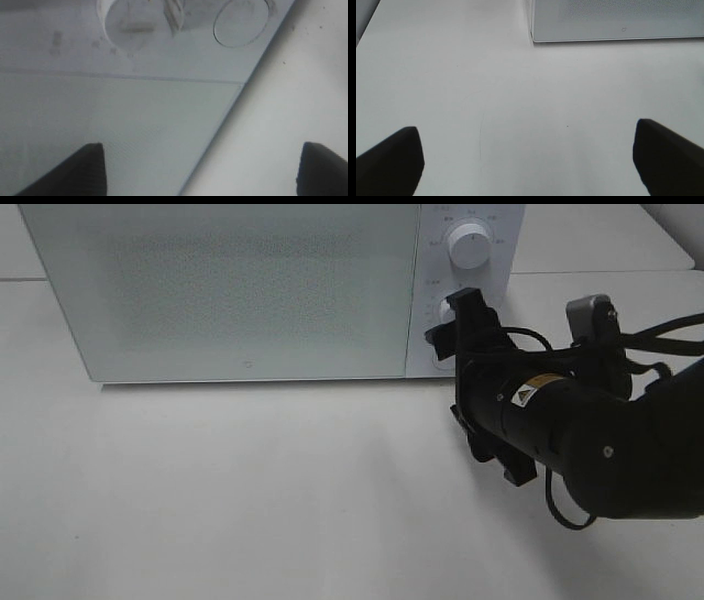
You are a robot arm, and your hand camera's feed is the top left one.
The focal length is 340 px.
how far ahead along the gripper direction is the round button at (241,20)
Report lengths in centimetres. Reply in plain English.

The axial distance from the jaws to the round button at (241,20) is 9.0 cm.

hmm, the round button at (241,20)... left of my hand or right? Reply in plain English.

The round button at (241,20) is positioned to the gripper's right.

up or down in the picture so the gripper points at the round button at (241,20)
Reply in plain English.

Per the wrist feed, pointing the jaws at the round button at (241,20) needs a move up.

